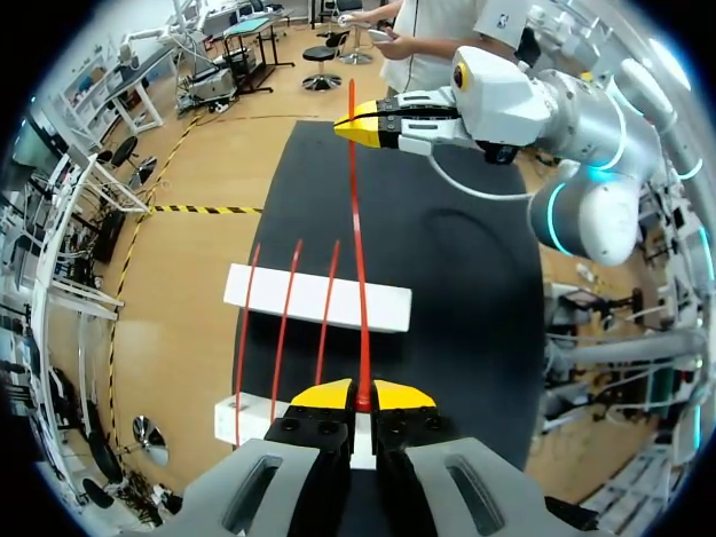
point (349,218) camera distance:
0.497 m
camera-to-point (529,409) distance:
0.392 m
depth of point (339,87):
1.783 m
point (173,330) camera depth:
1.109 m
